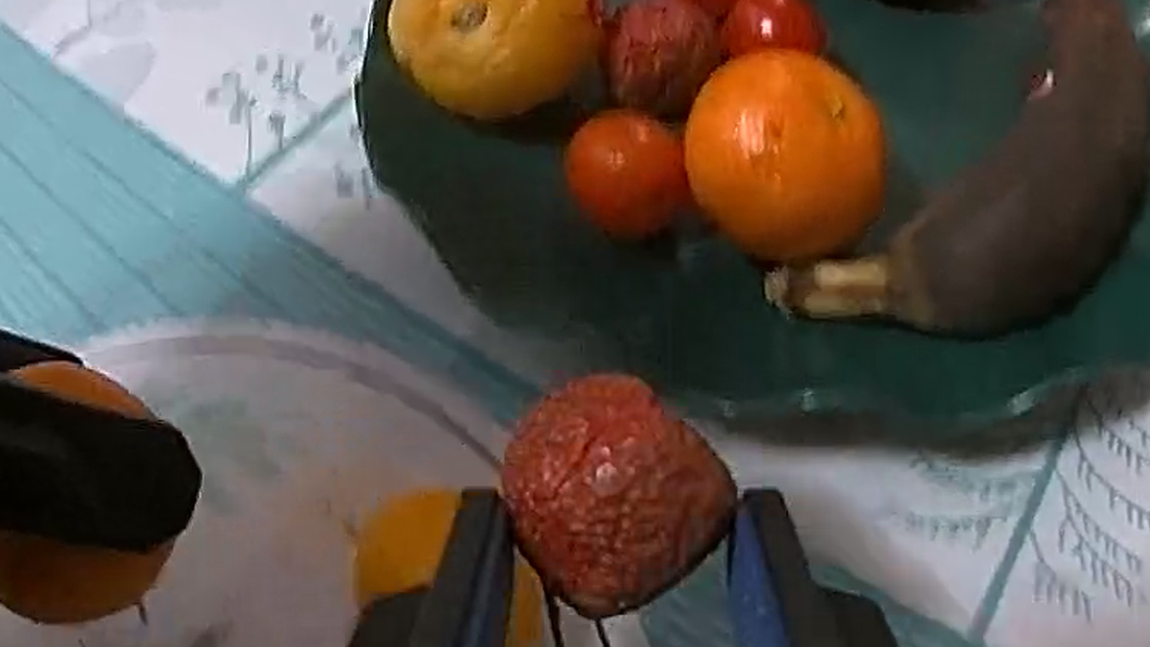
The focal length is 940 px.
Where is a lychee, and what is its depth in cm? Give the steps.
Position in the image: (617, 499)
Edge pixels: (527, 414), (687, 575)
Apparent span = sqrt((687 - 527)**2 + (575 - 414)**2) = 227 px
Physical span ~ 3.0 cm
Depth = focal length * physical span / apparent span = 940 * 3.0 / 227 = 12.4 cm
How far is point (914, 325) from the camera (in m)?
0.189
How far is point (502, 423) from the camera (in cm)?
19.3
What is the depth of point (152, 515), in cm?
10.9
